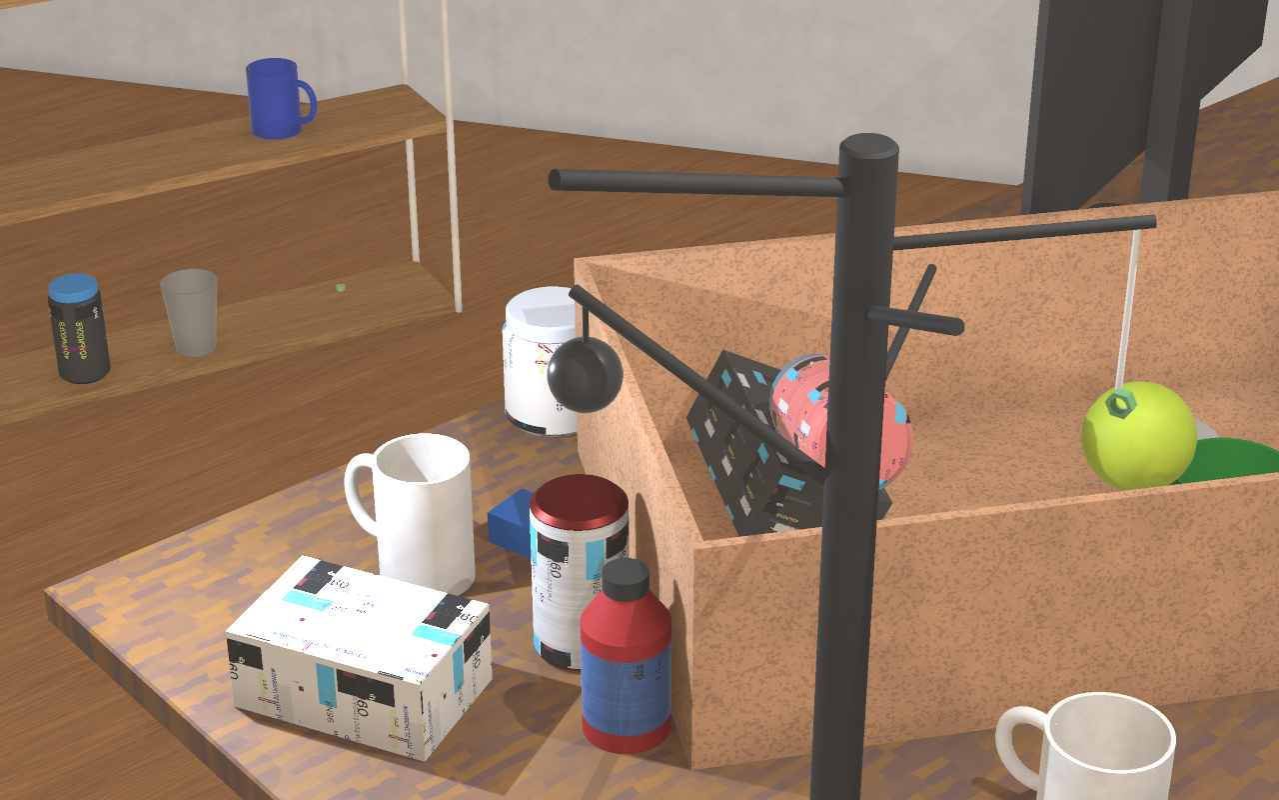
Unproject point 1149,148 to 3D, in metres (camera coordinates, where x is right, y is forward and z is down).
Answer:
(0.442, 1.968, -0.218)

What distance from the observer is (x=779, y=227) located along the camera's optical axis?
3.751 m

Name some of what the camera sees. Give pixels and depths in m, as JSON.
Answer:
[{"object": "nut", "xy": [1118, 410], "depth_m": 1.131}, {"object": "bottle", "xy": [626, 662], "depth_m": 1.432}]

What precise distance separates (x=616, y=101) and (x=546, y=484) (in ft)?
8.444

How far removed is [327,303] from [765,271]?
72.38 inches

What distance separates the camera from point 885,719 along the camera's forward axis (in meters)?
1.468

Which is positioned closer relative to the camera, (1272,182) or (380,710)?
(380,710)

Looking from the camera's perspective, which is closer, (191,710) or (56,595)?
(191,710)

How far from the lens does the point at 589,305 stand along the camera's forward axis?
1.216 m

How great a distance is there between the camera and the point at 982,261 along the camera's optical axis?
1.776 m

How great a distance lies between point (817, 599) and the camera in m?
1.408

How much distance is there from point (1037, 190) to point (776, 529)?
1.230 feet

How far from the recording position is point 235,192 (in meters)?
3.874

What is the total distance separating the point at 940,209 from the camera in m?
3.809

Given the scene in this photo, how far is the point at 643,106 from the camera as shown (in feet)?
13.185

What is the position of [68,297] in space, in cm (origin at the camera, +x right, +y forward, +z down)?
(-80.4, 319.7, -14.4)

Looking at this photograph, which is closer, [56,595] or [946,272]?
[56,595]

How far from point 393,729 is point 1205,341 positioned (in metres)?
0.782
